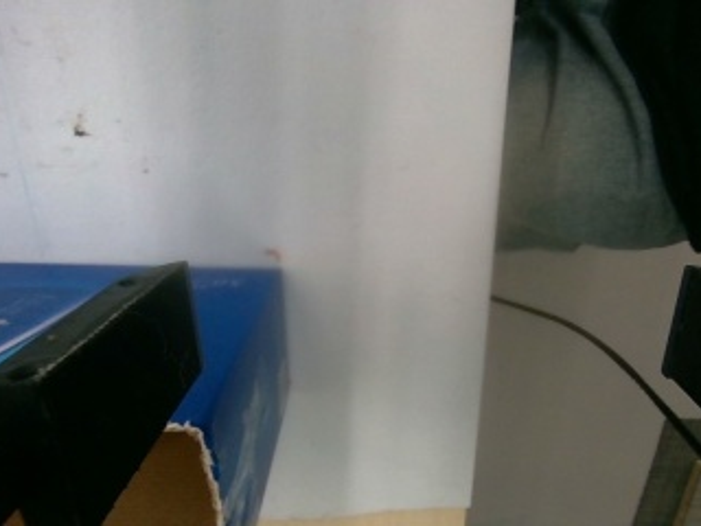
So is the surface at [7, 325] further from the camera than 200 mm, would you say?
Yes.
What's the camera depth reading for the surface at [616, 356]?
1066 mm.
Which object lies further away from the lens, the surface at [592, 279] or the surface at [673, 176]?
The surface at [592, 279].
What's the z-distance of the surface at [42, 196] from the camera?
313 mm.
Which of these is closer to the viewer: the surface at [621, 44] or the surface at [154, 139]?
The surface at [154, 139].
